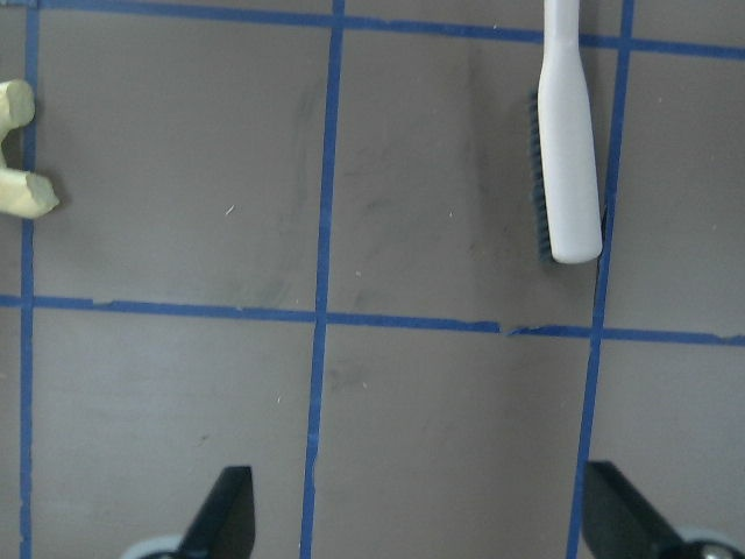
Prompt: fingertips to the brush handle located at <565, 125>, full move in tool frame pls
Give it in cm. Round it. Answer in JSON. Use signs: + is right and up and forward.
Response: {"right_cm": 12, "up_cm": 15, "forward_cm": 25}

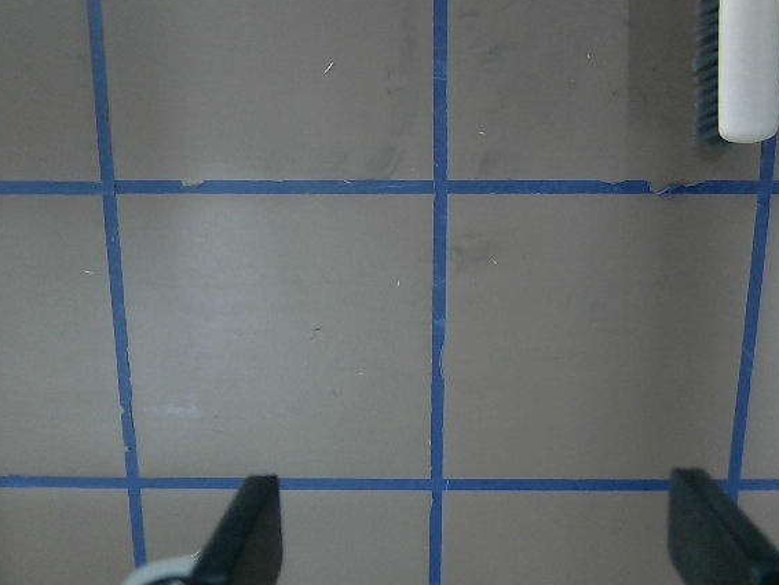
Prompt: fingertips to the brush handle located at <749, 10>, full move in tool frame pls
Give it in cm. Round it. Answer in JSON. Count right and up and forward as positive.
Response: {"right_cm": 18, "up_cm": 18, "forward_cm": 25}

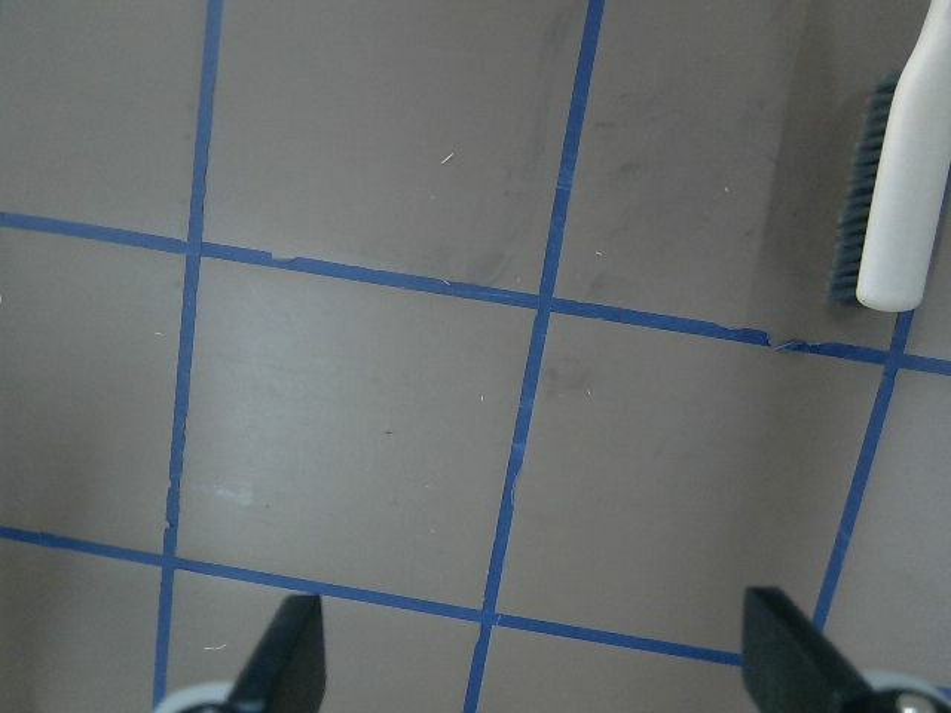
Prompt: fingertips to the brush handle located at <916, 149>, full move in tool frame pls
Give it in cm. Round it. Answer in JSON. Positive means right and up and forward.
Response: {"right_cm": 23, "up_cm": 15, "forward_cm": 24}

